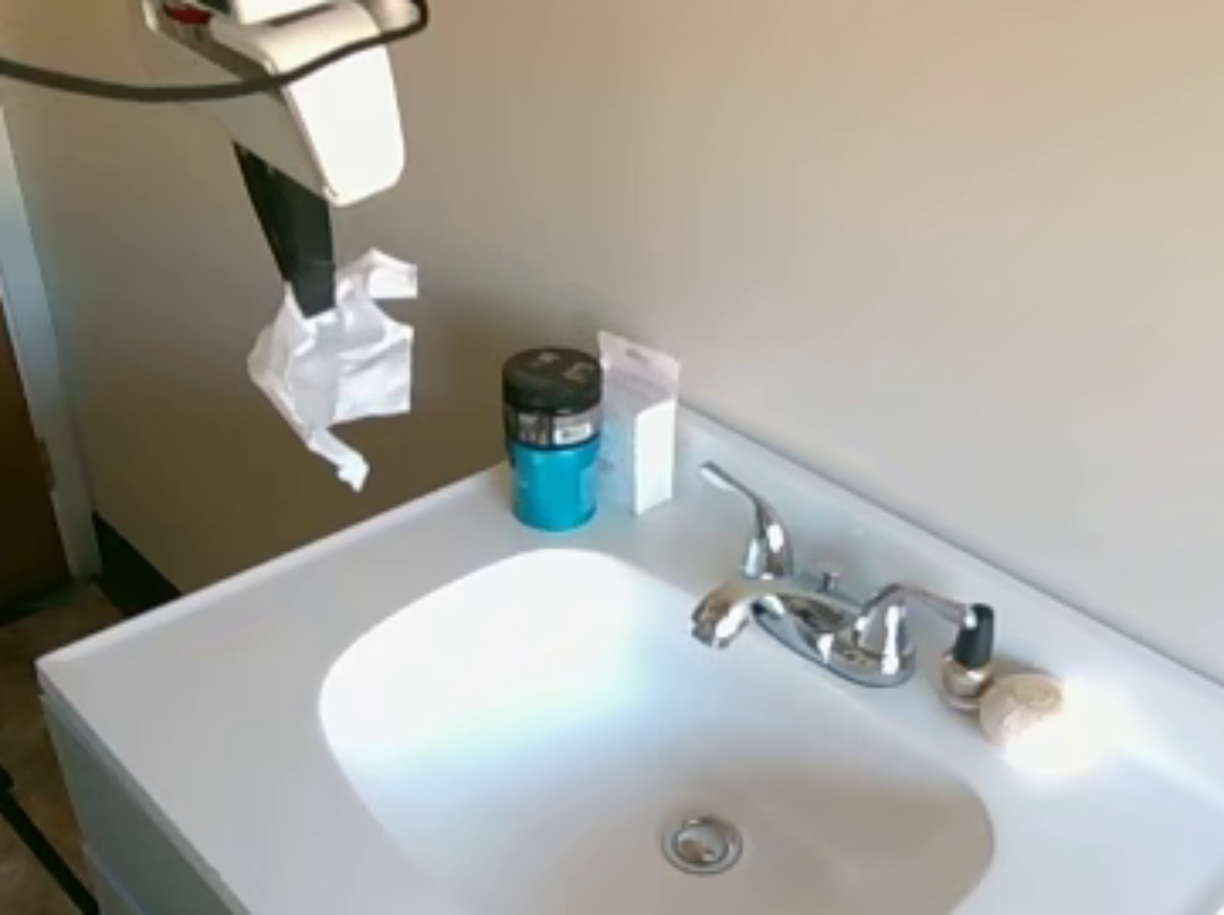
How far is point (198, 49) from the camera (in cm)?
61.6
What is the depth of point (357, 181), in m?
0.574
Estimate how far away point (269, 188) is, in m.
0.648
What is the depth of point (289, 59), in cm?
53.4
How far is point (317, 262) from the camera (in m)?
0.680
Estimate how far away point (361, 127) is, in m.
0.561
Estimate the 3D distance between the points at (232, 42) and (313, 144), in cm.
7.8
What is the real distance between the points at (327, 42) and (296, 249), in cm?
14.5
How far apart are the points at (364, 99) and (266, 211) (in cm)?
13.5
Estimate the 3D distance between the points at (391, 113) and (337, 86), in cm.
2.8
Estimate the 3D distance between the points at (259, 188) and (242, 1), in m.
0.149
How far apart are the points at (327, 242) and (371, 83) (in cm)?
13.5
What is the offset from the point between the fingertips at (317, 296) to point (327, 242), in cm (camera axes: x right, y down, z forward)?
1.2, -2.3, -2.6
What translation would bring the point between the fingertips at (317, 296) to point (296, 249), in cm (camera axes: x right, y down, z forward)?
-0.1, -1.7, -3.6
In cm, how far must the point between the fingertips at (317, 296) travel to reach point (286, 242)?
4.2
